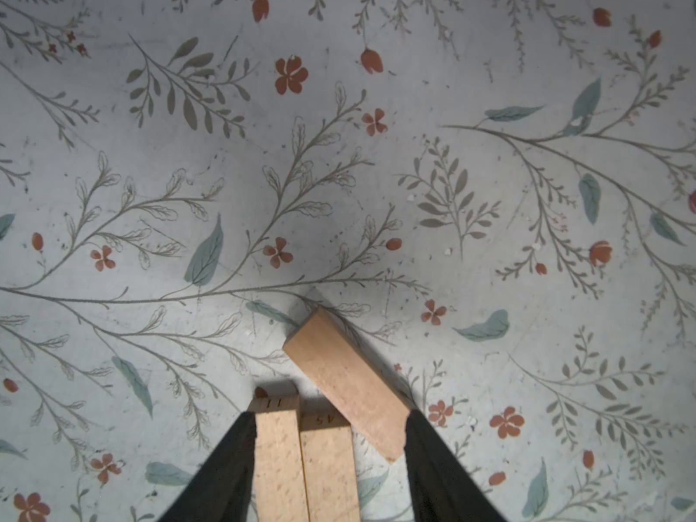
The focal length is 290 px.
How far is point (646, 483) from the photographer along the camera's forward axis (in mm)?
166

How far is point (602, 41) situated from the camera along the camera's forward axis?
14.6cm

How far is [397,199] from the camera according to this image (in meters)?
0.14

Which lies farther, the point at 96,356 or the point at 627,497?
the point at 627,497

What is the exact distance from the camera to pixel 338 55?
0.451 ft

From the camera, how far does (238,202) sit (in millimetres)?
139

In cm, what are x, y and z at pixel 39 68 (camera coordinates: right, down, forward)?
(-14.6, -8.5, 12.7)

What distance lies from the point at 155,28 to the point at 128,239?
0.307 ft

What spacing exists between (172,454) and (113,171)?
0.14 metres

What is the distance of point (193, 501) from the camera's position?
0.06 metres

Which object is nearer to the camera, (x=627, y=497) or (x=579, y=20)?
(x=579, y=20)

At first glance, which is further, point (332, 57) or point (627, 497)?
point (627, 497)

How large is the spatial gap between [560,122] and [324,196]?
0.12m

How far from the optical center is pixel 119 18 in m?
0.13

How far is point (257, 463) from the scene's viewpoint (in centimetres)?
13.7

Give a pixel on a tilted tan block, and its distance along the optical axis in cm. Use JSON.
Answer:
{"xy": [344, 383], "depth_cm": 13.7}

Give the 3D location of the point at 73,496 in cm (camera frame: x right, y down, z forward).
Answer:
(-14.4, 11.6, 14.4)

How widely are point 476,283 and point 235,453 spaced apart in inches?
4.95
